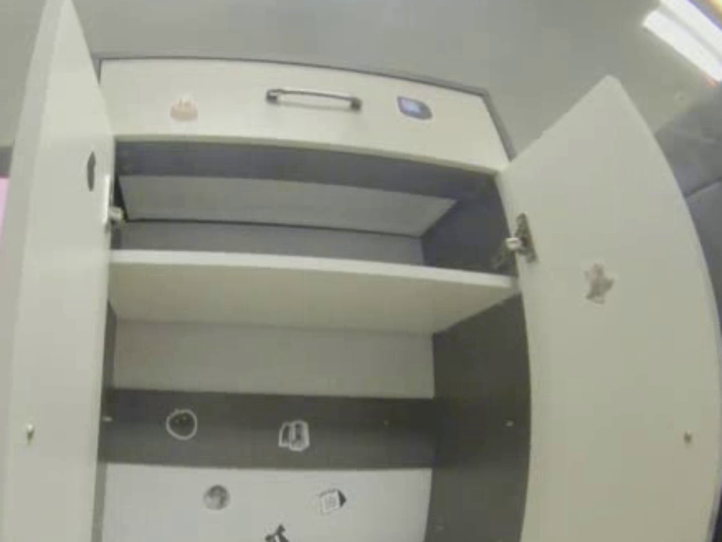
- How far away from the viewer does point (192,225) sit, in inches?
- 30.6 in.
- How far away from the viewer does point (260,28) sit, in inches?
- 76.1 in.
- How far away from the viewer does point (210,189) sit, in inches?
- 27.3 in.
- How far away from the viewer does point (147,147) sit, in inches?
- 22.2 in.
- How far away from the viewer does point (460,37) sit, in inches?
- 74.5 in.
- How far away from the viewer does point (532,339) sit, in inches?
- 24.4 in.
